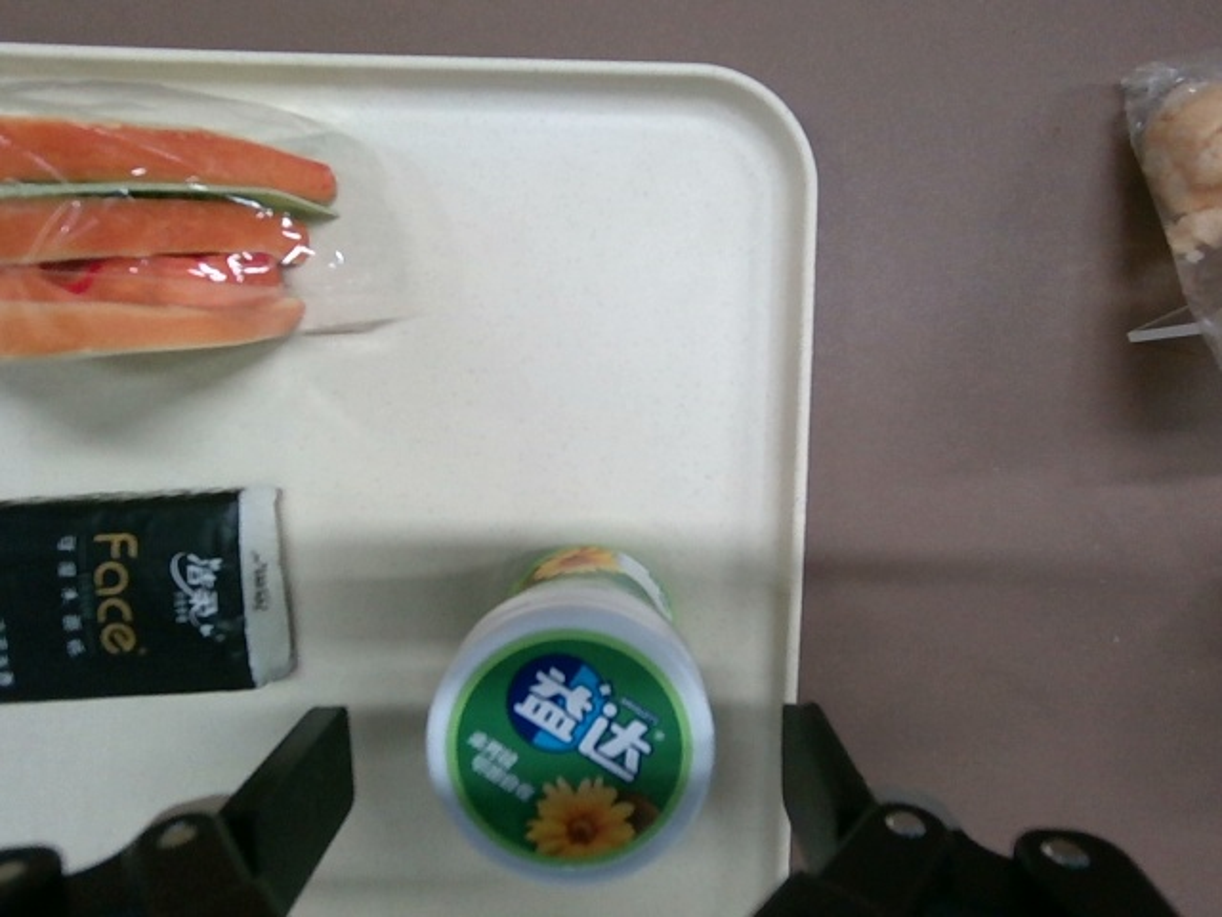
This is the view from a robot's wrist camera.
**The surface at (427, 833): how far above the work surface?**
0.00 metres

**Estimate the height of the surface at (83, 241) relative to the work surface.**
0.07 metres

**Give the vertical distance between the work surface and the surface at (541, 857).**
0.09 metres

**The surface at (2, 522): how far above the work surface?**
0.03 metres

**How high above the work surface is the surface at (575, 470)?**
0.00 metres

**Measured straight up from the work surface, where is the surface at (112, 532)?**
0.03 metres

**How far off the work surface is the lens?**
0.22 metres

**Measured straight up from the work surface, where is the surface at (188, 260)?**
0.04 metres

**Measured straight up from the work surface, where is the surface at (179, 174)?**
0.05 metres

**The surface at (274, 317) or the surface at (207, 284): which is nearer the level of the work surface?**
the surface at (274, 317)

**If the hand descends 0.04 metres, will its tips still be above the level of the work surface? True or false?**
true

